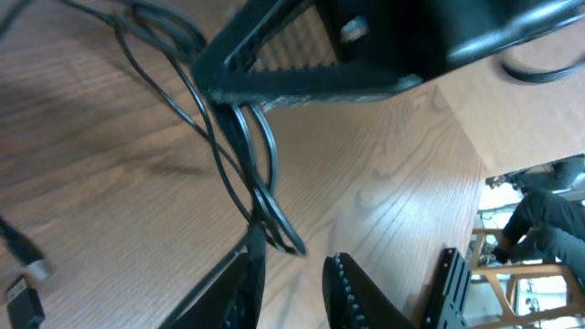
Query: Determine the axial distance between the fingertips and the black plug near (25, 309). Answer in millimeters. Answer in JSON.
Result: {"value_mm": 57}
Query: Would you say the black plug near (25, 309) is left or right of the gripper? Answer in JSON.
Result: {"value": "left"}
